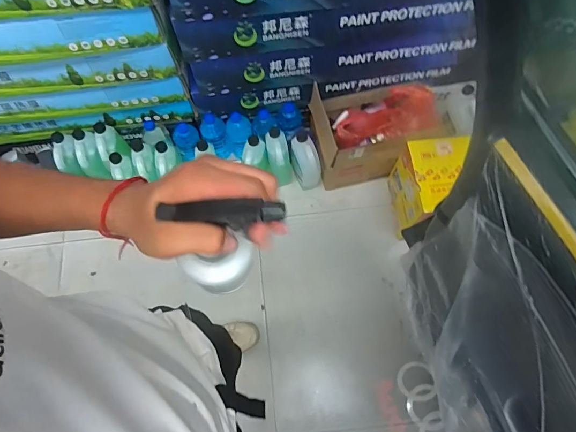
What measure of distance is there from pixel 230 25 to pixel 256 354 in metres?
1.050

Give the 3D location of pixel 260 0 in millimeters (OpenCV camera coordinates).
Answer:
(-76, -591, 1057)

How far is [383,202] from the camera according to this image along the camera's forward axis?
4.930 ft

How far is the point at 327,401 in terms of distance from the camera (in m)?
1.308

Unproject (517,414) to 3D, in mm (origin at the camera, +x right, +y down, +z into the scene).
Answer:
(391, 339, 650)

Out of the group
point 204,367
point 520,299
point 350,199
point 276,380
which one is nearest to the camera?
point 204,367

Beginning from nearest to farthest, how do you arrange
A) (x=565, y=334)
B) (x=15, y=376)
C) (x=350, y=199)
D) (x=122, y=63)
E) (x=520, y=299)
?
(x=15, y=376) < (x=565, y=334) < (x=520, y=299) < (x=122, y=63) < (x=350, y=199)

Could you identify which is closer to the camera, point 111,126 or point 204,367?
point 204,367

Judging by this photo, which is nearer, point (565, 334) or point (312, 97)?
point (565, 334)

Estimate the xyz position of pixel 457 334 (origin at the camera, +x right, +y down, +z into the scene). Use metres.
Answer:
(0.300, 0.211, 0.676)

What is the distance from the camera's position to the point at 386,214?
1.499 metres

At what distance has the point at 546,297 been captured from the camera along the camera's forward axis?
0.523 m

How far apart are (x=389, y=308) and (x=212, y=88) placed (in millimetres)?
1020

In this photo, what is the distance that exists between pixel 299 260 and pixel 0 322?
1.362 m

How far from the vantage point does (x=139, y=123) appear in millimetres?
1483

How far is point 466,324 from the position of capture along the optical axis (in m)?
0.658

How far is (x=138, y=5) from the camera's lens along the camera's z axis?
1.012 m

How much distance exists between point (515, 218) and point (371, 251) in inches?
38.91

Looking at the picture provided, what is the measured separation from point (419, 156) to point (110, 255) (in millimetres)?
1247

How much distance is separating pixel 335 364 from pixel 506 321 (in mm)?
869

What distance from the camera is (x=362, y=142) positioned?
129.6 centimetres

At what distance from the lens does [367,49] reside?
127.1 cm

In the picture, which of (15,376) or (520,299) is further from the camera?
(520,299)
